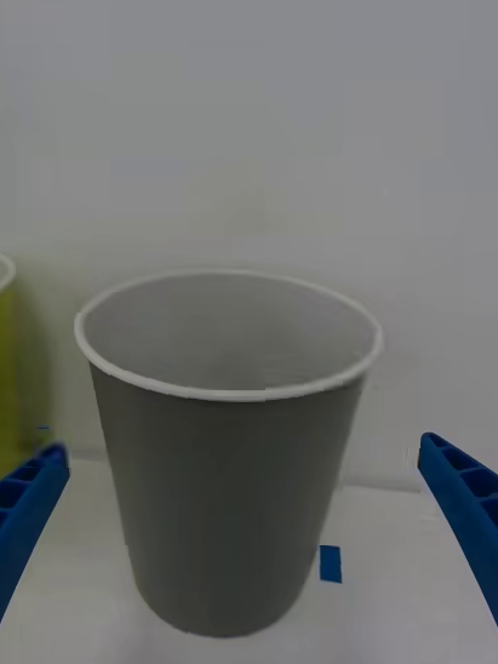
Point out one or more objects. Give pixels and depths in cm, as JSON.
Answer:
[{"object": "gray bin", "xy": [227, 493], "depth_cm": 28.2}]

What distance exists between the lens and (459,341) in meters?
0.436

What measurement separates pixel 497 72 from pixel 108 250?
0.339 m

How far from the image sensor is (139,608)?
1.237 ft

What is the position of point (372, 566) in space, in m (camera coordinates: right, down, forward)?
(0.109, 0.207, 0.427)

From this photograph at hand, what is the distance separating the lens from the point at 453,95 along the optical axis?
1.128 feet

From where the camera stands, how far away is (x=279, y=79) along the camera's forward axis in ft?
1.142

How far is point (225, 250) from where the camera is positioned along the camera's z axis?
415 millimetres

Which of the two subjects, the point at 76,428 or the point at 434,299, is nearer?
the point at 434,299

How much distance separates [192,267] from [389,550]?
316 mm

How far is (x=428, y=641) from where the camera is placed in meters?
0.369

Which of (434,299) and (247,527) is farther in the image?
(434,299)

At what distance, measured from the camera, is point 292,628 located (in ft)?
1.219

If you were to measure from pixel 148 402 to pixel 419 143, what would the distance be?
282 millimetres

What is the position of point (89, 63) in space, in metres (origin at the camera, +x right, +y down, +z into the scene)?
(-0.123, -0.206, 0.353)

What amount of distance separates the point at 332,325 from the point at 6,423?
0.295 m

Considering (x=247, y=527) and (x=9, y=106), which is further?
(x=9, y=106)

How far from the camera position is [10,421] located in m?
0.425
